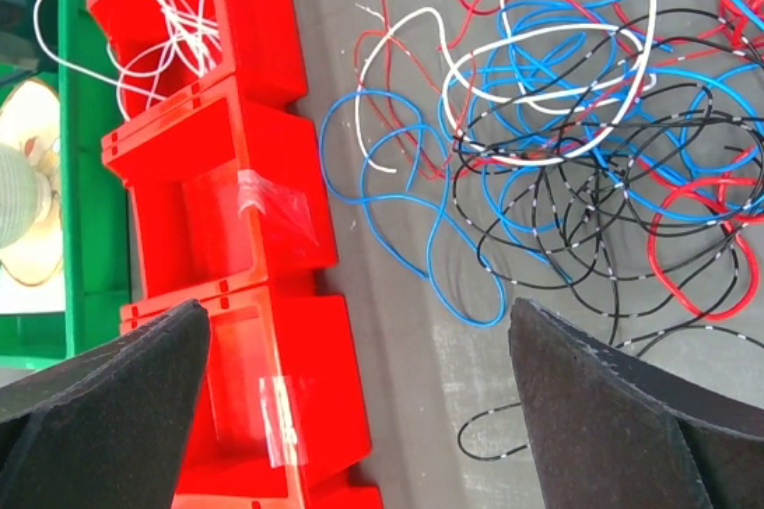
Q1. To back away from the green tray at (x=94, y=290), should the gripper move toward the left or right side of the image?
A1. right

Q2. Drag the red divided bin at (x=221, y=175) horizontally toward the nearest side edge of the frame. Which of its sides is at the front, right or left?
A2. left

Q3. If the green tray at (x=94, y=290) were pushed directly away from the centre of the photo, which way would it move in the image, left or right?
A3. left

